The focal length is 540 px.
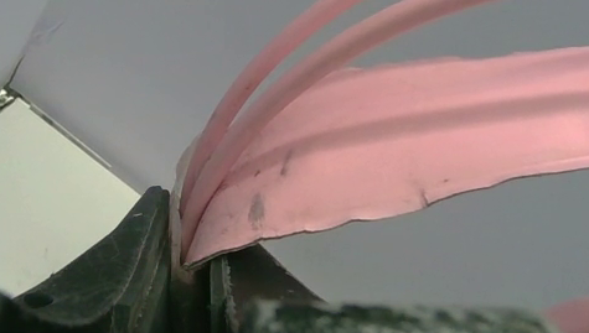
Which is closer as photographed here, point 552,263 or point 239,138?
point 239,138

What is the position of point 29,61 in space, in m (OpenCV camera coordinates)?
(-0.413, -0.164, 0.779)

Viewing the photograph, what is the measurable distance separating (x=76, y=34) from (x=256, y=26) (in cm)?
27.6

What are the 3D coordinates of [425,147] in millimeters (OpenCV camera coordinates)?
(22, -3, 98)

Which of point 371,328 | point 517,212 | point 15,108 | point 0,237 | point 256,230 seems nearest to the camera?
point 371,328

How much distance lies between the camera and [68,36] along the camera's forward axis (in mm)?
737

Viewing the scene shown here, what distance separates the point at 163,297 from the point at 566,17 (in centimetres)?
59.3

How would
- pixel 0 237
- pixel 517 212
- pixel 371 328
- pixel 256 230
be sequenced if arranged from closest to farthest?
pixel 371 328 → pixel 256 230 → pixel 0 237 → pixel 517 212

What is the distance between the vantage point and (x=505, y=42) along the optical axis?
60.4 cm

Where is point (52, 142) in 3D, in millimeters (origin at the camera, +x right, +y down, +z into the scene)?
(-386, -37, 811)

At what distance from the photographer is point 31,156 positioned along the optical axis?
2.531ft

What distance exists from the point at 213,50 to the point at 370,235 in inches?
14.02

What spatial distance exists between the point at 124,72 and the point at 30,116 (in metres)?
0.195

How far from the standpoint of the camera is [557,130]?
0.315 feet

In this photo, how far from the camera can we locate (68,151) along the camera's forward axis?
82.5 centimetres

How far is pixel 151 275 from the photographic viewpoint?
8.7cm

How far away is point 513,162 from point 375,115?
0.026 meters

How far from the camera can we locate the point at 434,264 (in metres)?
0.824

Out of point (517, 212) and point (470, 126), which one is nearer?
point (470, 126)

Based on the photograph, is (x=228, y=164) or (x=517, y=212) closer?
(x=228, y=164)

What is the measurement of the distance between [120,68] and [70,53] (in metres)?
0.086

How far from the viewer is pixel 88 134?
2.755 ft

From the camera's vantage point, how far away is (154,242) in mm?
101
